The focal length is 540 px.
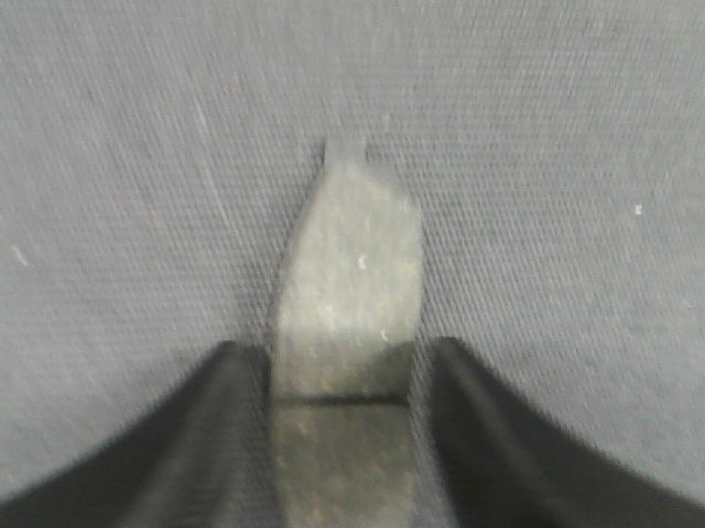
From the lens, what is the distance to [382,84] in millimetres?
136

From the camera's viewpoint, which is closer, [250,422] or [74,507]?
[74,507]

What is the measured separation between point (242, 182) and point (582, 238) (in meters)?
0.09

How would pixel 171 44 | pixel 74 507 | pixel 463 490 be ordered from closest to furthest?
pixel 74 507, pixel 463 490, pixel 171 44

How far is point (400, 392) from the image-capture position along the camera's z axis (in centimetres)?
11.5

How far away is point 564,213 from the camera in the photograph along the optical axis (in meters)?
0.14

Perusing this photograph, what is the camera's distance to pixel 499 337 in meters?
0.14

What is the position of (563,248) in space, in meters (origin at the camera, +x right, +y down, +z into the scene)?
(0.059, 0.002, 0.143)

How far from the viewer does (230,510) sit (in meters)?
0.14

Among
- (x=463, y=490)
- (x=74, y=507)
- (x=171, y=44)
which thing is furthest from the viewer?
(x=171, y=44)

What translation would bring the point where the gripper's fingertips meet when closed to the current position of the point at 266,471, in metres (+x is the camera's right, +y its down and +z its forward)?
(-0.018, 0.026, 0.011)

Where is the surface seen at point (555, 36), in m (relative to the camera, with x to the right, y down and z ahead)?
(0.056, -0.053, 0.142)

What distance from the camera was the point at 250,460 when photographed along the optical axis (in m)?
0.12

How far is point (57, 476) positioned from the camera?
0.07m

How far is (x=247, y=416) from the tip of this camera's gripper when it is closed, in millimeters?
23

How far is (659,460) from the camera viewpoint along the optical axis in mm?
148

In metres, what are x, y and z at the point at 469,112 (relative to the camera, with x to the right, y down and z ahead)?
(0.033, -0.033, 0.140)

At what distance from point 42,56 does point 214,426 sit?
0.10 m

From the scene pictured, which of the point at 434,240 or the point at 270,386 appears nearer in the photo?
the point at 270,386

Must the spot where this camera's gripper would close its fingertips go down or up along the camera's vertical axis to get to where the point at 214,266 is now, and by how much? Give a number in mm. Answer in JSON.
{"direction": "up", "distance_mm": 23}

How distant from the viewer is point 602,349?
0.477 ft

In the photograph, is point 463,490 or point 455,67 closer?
point 463,490

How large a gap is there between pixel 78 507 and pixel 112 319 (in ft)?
0.25

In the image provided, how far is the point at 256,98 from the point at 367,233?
45 millimetres

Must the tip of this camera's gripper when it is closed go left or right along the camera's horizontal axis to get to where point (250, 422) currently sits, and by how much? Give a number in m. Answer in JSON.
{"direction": "left", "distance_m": 0.022}

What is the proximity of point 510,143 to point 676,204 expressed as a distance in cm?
4.9
